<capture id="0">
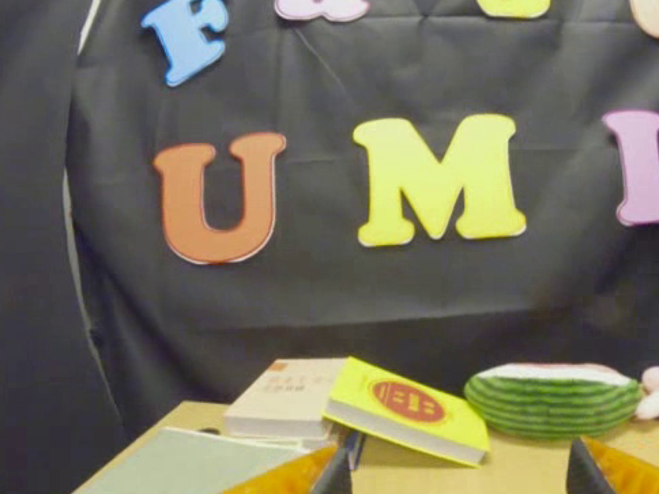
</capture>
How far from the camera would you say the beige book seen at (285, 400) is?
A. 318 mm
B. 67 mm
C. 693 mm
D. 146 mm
C.
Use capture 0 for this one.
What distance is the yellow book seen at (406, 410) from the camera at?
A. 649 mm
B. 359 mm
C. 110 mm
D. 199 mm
A.
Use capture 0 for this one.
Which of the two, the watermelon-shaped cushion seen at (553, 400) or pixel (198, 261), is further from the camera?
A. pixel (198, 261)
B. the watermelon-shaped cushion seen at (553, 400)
A.
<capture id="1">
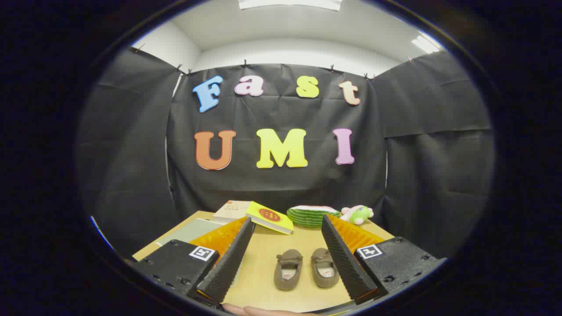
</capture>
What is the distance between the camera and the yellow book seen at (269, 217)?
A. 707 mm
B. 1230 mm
A.
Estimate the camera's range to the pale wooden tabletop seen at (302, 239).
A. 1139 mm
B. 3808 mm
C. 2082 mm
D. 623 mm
D.
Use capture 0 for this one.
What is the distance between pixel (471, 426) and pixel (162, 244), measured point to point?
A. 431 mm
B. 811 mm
B.
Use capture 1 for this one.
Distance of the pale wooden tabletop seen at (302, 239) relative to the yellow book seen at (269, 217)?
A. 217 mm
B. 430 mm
A.
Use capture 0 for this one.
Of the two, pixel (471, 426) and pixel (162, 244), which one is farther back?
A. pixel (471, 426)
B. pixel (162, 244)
B.
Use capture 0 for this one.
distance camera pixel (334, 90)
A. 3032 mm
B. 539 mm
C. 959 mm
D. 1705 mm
C.
